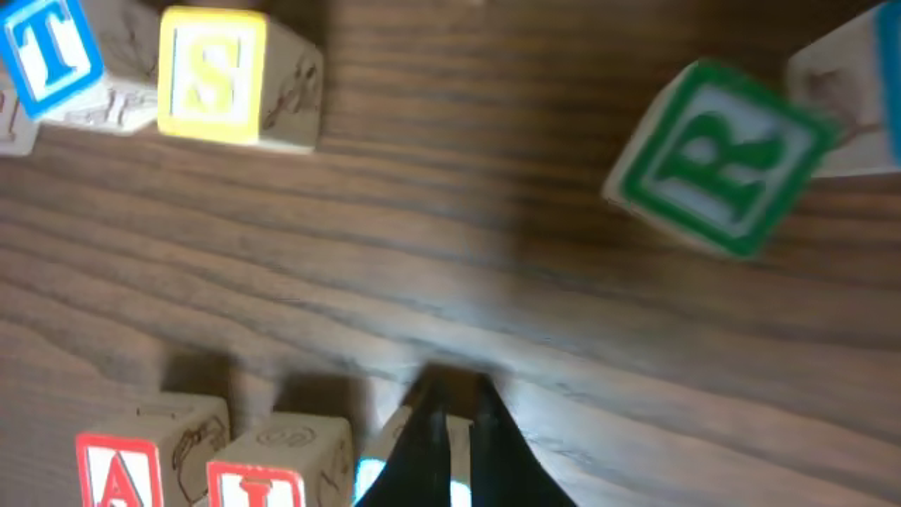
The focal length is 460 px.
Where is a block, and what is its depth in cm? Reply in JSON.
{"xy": [721, 159], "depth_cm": 8.9}
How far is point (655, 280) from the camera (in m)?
0.122
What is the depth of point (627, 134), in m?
0.120
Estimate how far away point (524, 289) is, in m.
0.130
